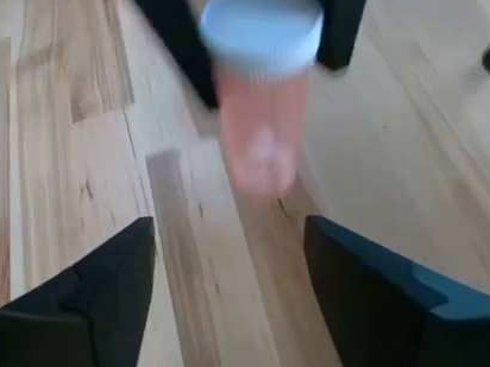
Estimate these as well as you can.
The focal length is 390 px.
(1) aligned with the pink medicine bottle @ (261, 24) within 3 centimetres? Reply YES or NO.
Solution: NO
